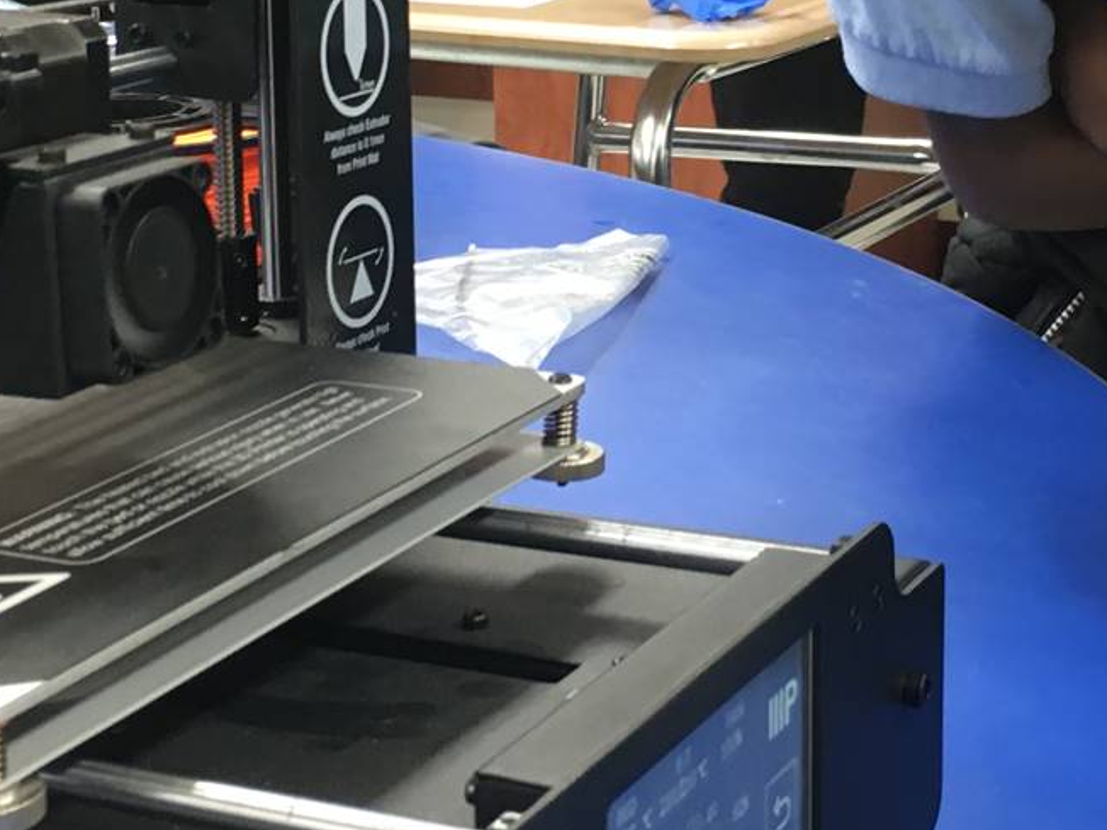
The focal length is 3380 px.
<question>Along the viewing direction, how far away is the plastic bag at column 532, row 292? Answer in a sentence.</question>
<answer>The plastic bag at column 532, row 292 appears at a camera distance of 184 centimeters.</answer>
